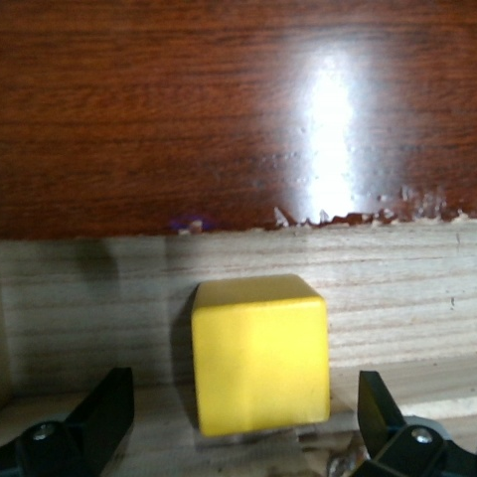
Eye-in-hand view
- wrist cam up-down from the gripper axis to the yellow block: up: 1.9 cm
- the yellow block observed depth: 14.3 cm
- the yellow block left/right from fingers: right: 0.5 cm
